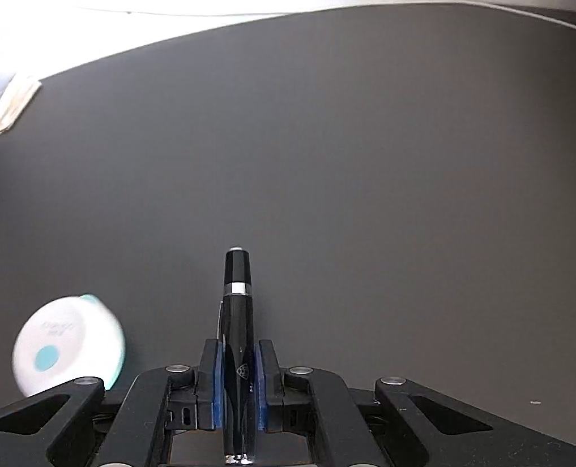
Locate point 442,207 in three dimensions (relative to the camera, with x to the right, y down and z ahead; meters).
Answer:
(0.087, -0.015, 0.226)

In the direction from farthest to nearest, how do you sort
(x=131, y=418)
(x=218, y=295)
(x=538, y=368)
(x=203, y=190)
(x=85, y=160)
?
(x=85, y=160)
(x=203, y=190)
(x=218, y=295)
(x=538, y=368)
(x=131, y=418)

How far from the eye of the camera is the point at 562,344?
6.44 inches

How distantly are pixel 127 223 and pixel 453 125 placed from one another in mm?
228

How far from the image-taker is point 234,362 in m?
0.124

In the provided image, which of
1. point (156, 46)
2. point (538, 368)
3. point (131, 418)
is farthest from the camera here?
point (156, 46)

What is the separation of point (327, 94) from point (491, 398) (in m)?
0.243

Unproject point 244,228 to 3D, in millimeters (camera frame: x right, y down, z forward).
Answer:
(-24, -3, 235)

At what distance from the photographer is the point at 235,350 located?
12.6 cm

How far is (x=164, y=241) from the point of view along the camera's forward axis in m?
0.238

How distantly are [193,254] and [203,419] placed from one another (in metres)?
0.143

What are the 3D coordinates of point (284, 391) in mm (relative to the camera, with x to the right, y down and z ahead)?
(0, 38, 96)

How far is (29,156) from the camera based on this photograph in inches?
13.17

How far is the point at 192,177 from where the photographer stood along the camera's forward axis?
0.271 meters

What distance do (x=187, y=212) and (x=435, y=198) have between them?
14.7 cm

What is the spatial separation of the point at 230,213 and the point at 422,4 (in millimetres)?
364

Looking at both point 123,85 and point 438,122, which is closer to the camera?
point 438,122

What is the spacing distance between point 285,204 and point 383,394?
16.7 centimetres

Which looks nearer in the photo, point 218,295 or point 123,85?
point 218,295

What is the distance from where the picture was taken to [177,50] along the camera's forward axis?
0.421m

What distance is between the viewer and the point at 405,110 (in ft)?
0.946

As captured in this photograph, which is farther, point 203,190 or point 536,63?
point 536,63

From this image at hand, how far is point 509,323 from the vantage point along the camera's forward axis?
17.5 centimetres
